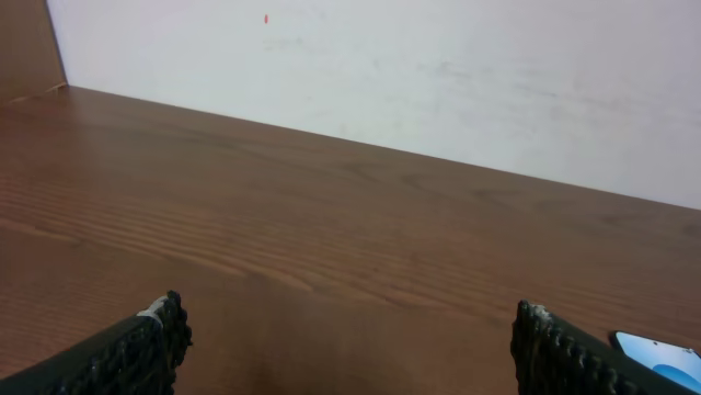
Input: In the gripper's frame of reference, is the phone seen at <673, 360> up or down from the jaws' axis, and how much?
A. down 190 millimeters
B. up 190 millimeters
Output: A.
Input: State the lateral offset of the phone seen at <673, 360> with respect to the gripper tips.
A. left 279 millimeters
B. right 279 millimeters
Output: B.
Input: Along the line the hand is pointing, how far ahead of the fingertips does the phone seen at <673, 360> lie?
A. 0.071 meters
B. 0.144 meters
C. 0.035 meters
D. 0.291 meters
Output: B.
